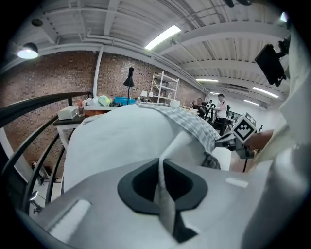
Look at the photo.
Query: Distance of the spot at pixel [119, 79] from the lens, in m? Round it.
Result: 2.24 metres.
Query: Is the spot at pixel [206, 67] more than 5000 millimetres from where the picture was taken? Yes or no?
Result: No.
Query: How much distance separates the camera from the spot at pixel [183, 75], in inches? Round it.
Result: 151 inches.
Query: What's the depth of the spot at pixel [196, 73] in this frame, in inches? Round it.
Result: 148 inches.
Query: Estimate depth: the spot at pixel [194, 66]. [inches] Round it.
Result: 104 inches.
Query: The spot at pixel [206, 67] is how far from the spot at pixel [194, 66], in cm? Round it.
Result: 55 centimetres.
